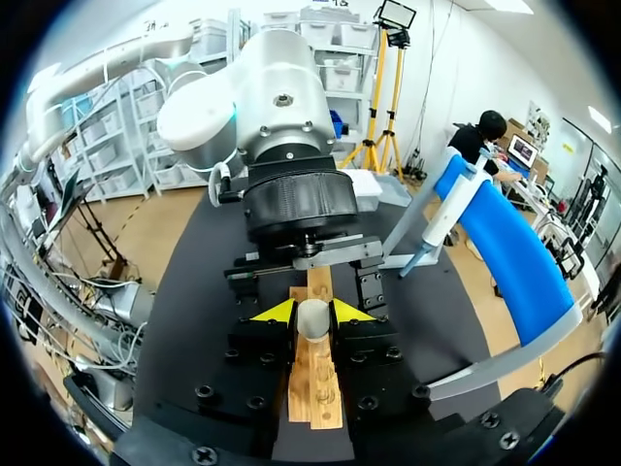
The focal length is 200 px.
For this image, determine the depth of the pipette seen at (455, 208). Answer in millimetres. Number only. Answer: 207
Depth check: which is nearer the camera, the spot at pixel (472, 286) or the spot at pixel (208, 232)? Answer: spot at pixel (208, 232)
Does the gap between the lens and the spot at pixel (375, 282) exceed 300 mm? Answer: No.
